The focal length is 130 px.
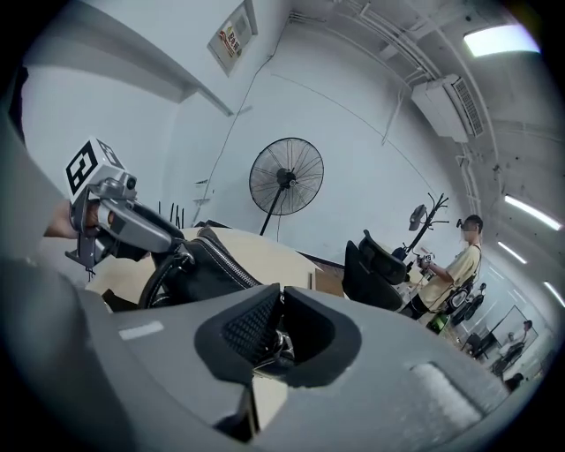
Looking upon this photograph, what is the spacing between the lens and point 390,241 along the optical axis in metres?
2.02

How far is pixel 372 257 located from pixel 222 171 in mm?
1632

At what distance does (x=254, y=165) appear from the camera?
1191mm

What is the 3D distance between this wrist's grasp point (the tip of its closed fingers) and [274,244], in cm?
64.6

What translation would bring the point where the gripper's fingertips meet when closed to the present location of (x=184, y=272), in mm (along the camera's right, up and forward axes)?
(-103, -4, 19)

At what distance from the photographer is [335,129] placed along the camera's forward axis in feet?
4.32

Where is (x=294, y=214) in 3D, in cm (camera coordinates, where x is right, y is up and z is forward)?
(15.8, 9.8, 173.4)

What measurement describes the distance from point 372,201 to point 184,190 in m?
2.30

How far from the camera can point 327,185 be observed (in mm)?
1595

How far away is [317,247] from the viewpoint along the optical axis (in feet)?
6.53

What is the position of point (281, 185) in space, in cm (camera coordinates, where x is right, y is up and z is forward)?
(-1.2, 35.5, 129.5)

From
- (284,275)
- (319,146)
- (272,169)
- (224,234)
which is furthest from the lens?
(319,146)

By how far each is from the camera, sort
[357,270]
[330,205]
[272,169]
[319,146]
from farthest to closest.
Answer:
[330,205] > [319,146] > [272,169] > [357,270]

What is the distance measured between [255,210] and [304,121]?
3.986ft

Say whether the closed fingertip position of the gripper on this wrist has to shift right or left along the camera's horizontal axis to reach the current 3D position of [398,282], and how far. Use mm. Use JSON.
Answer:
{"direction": "right", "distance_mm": 570}

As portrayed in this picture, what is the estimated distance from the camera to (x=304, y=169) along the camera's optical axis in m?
1.17

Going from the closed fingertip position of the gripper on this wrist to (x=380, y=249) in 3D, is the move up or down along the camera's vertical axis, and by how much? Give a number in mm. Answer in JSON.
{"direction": "down", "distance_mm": 75}

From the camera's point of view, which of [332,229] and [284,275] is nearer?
[284,275]

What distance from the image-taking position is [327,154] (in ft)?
4.72

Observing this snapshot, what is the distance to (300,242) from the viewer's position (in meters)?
1.93

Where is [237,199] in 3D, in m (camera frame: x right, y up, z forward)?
(-0.556, 0.282, 1.607)

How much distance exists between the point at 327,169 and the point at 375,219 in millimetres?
1123

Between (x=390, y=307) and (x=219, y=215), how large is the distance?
189.8cm

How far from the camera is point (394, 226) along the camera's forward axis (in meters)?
1.89

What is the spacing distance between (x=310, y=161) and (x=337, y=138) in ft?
2.12

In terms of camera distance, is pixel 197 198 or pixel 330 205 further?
pixel 330 205

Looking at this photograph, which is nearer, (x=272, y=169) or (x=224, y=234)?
(x=224, y=234)
